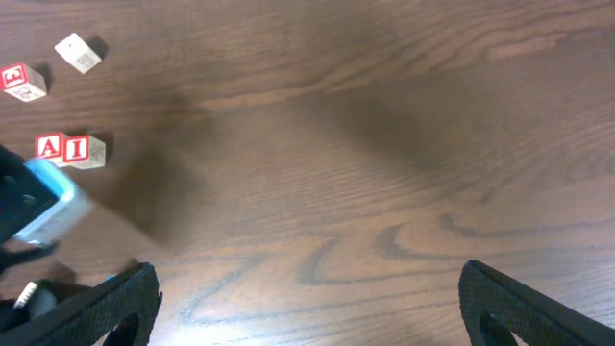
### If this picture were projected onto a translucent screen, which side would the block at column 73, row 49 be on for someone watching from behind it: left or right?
Right.

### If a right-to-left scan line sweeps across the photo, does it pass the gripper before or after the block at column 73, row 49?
Before.

